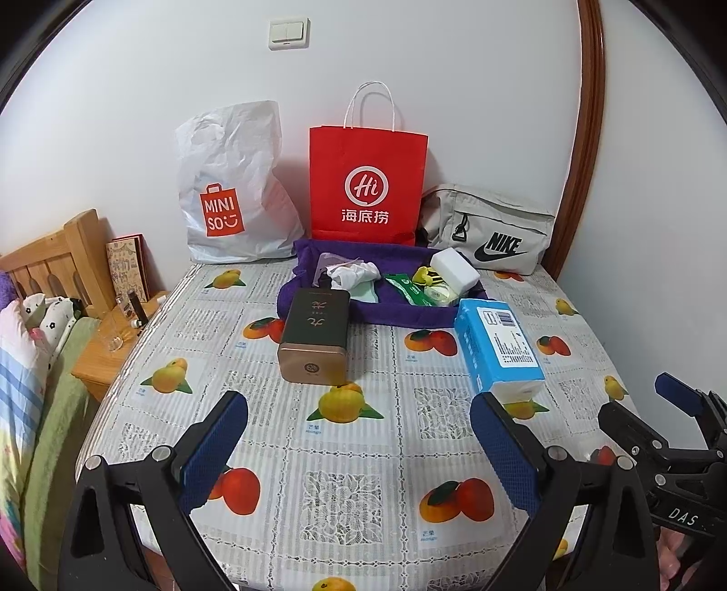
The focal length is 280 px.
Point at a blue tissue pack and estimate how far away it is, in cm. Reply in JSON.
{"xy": [503, 366], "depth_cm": 30.9}
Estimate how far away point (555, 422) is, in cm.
30.2
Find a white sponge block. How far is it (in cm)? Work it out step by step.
Pixel: (460, 276)
Edges: (437, 252), (471, 287)
Size in the image = √((471 − 437)² + (287 − 252)²) = 49 px
True size ≈ 8.4 cm
Distance = focal length × true size / size in the image = 280 × 8.4 / 49 = 48.0 cm
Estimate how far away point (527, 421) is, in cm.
30.7
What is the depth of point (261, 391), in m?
0.327
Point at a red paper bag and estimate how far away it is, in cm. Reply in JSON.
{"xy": [367, 175], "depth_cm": 49.5}
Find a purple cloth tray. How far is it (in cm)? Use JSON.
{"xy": [392, 310], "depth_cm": 42.0}
